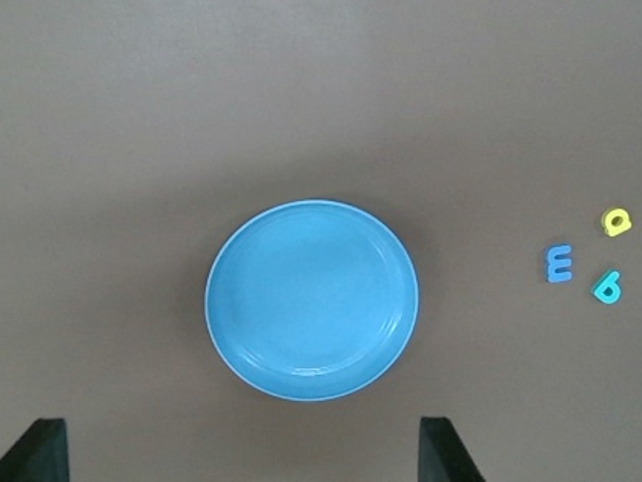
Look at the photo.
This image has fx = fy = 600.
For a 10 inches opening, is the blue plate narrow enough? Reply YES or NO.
YES

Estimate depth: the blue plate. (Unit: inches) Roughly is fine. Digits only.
22

